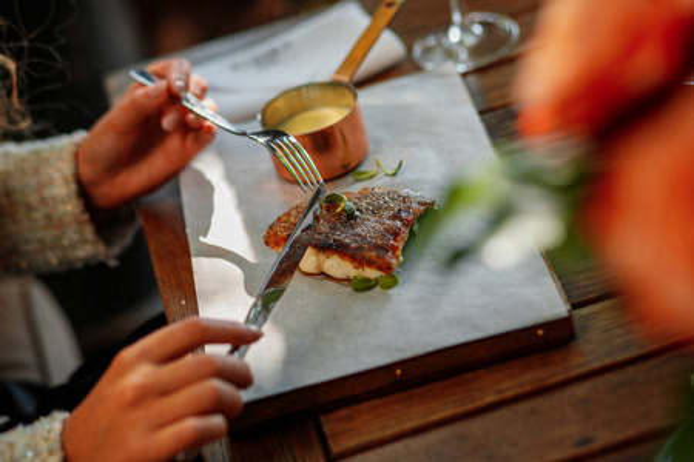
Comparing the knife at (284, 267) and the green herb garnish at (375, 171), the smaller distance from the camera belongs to the knife.
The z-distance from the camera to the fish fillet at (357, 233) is 0.848 metres.
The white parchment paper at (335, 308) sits 0.810 metres from the camera.
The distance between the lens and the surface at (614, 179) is 0.430 metres.
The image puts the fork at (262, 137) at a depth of 0.955 metres.
